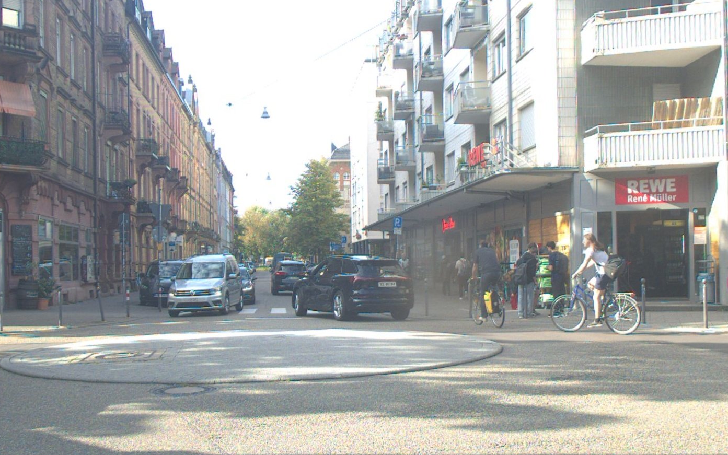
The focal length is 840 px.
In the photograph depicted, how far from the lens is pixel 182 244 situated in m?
74.6

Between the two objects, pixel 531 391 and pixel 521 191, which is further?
pixel 521 191

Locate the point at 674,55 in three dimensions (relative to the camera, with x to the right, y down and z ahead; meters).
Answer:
(8.03, -4.22, 22.14)

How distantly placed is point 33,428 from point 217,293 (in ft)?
57.5

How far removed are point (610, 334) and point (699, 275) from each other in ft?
24.9

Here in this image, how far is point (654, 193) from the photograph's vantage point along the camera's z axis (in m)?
22.1

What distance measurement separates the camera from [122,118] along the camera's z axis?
42.8 meters

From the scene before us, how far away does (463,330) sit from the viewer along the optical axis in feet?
54.9

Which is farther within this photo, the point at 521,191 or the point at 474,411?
the point at 521,191

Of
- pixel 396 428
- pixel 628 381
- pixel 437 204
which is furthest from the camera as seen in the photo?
pixel 437 204

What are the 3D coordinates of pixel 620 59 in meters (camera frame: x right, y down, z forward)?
(6.70, -4.20, 22.38)

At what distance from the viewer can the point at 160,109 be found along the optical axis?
2478 inches

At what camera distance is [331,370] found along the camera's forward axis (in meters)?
10.7

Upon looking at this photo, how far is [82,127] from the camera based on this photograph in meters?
36.5

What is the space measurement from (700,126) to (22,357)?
16.5 m

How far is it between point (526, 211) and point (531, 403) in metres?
19.1

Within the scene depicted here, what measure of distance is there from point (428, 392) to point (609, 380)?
2333 mm

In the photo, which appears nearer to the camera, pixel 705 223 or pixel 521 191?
pixel 705 223

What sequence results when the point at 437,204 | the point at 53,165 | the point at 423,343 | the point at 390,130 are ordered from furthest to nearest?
the point at 390,130, the point at 437,204, the point at 53,165, the point at 423,343

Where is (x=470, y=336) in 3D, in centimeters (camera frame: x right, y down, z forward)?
(186, 182, 1483)

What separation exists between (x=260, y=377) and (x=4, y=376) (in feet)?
12.1

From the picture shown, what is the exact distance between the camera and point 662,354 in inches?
481

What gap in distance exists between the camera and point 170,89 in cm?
6743
